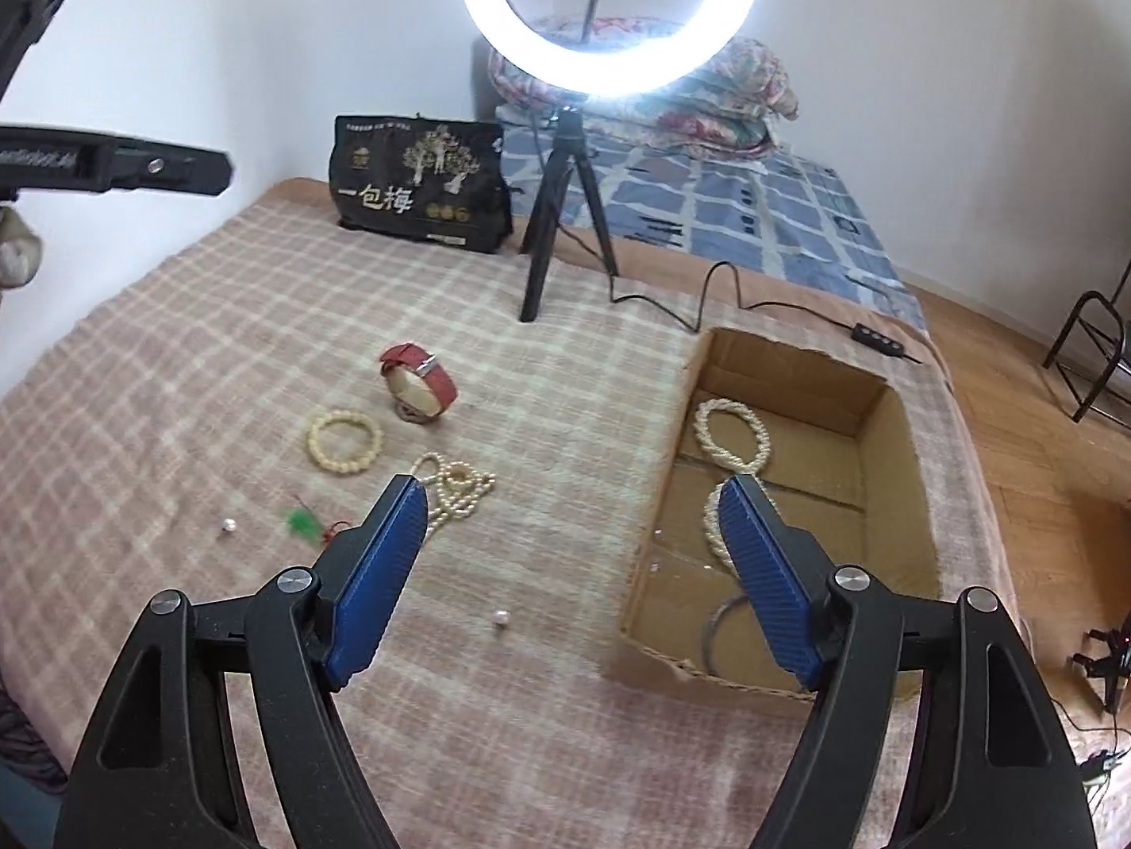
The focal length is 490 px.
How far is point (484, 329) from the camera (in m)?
0.426
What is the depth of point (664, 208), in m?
0.767
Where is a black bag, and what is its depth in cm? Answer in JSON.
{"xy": [421, 187], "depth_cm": 51.2}
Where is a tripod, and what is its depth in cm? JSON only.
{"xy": [545, 229], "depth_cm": 43.7}
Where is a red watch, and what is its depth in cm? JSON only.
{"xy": [419, 382], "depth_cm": 30.8}
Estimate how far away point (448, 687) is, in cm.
19.4
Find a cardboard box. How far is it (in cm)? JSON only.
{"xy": [894, 438], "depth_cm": 29.5}
